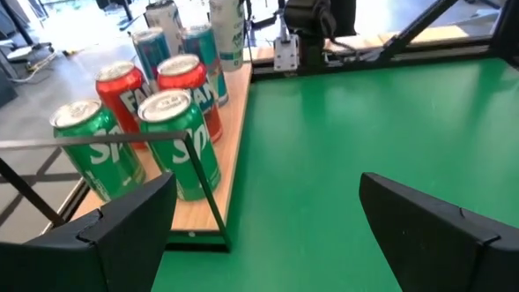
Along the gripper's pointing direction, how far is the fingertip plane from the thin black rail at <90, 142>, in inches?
Approx. 4.8 in

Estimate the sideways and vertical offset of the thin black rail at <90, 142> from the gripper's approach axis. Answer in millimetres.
Left: 136 mm and down: 30 mm

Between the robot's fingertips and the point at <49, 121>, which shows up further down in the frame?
The robot's fingertips

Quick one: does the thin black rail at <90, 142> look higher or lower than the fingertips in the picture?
Higher

